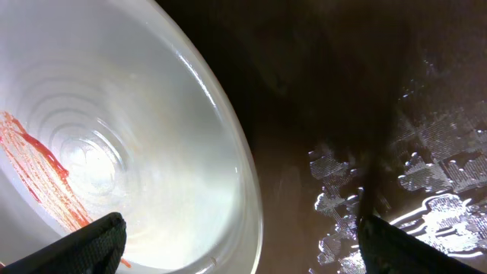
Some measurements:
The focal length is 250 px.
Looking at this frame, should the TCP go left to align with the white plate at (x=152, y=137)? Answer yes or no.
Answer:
yes
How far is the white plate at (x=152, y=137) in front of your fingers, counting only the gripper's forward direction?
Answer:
31 mm
